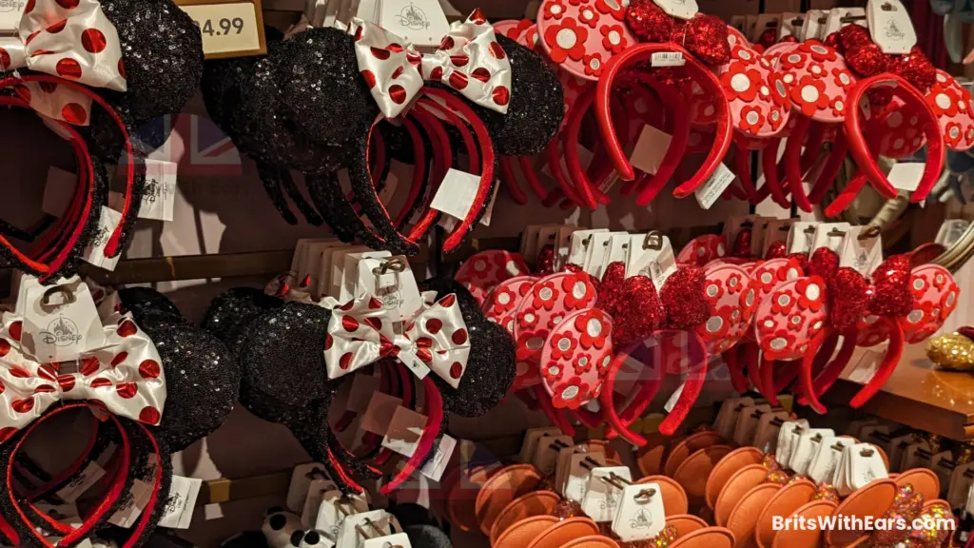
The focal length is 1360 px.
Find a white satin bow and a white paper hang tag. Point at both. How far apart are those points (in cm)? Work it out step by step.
White satin bow: at (444, 67), depth ≈ 115.4 cm
White paper hang tag: at (59, 320), depth ≈ 109.5 cm
Offset in the image plane ≈ 37.4 cm
Depth offset = 115.4 - 109.5 = 5.9 cm
Distance = sqrt(offset in the image plane^2 + depth offset^2) = sqrt(37.4^2 + 5.9^2) = 37.9 cm
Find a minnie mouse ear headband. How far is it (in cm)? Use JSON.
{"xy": [362, 344], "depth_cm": 117.2}
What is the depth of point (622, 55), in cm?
126.6
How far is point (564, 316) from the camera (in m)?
1.31
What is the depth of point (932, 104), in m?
1.45
